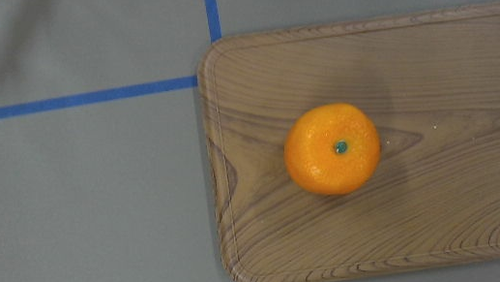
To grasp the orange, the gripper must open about 71 mm.
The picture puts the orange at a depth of 332 mm.
